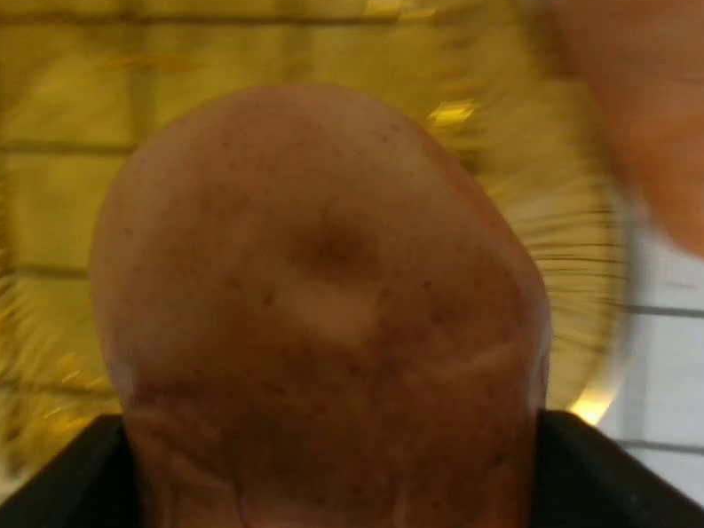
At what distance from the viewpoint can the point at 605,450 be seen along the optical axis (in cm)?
10.2

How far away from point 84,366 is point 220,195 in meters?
0.176

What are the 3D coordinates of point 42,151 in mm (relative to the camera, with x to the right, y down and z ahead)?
(-94, -34, 239)

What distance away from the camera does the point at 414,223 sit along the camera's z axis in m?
0.093

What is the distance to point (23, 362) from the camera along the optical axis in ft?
0.821

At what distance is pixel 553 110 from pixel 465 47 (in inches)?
1.14

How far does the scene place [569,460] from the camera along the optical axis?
0.331ft

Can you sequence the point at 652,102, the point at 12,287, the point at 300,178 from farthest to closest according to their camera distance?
the point at 12,287 > the point at 652,102 > the point at 300,178

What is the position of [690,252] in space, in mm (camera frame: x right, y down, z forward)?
(95, -3, 233)

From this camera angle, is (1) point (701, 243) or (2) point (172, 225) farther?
(1) point (701, 243)

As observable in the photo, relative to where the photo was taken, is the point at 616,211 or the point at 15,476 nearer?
the point at 616,211

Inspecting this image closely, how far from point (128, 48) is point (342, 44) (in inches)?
2.47

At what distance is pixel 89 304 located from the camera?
24.6 centimetres

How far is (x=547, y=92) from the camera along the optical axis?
21.8cm

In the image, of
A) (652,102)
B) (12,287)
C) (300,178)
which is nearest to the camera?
(300,178)

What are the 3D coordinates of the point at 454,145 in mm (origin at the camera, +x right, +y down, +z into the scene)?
(29, -34, 231)

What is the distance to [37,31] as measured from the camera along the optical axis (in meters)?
0.233

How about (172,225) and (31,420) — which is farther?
(31,420)

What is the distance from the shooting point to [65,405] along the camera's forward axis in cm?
25.2

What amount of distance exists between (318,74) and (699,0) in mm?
103

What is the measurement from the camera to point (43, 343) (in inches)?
9.81

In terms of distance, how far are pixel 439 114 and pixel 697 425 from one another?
117 mm
